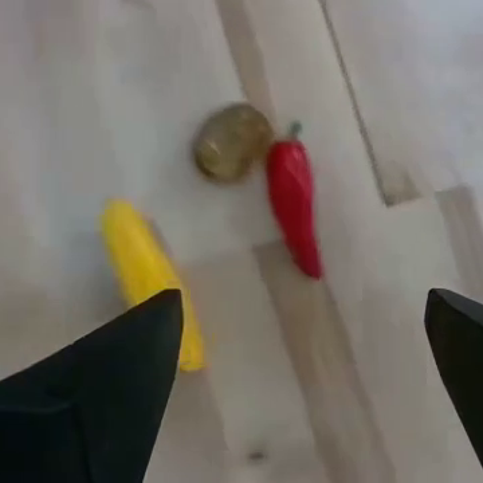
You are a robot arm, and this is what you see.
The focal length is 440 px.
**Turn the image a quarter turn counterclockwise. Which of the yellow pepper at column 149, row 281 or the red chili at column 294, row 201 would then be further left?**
the red chili

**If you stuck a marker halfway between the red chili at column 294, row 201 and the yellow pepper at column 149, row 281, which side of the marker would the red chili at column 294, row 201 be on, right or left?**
right

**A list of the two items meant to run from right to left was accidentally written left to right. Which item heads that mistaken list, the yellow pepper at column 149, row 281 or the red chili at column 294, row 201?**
the yellow pepper

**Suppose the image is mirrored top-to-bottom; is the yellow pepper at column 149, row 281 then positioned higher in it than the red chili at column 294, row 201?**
yes

